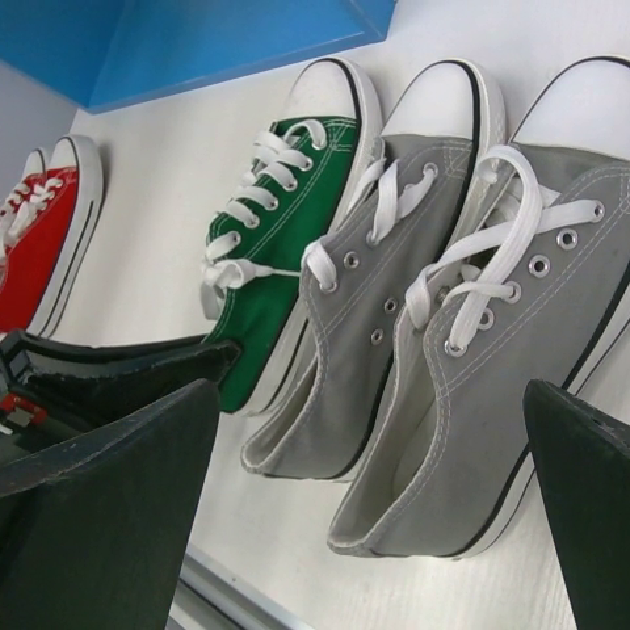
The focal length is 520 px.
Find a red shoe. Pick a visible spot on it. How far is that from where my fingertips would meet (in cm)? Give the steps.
Where the fingertips would meet: at (370, 389), depth ≈ 14.9 cm
Red shoe: at (40, 243), depth ≈ 56.4 cm
Ahead = object depth - fingertip depth = 56.4 - 14.9 = 41.5 cm
Right of the fingertips ≈ -37.7 cm
Down from the fingertips ≈ -10.4 cm
Straight-line distance = sqrt(ahead^2 + right^2 + down^2) = sqrt(41.5^2 + (-37.7)^2 + (-10.4)^2) = 57.0 cm
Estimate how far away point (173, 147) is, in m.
0.536
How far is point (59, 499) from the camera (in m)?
0.080
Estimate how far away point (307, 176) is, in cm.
33.4
